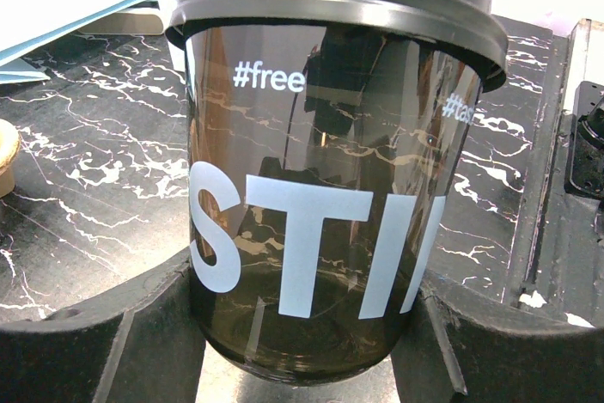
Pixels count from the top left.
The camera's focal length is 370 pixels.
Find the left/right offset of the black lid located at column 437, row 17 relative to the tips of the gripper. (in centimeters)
Should be 2.6 centimeters right.

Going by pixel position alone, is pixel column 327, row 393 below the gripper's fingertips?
Yes.

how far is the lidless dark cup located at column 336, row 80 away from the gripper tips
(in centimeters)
The lidless dark cup located at column 336, row 80 is 9.1 centimeters away.

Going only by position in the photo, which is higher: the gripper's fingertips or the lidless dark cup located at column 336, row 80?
The lidless dark cup located at column 336, row 80 is higher in the photo.

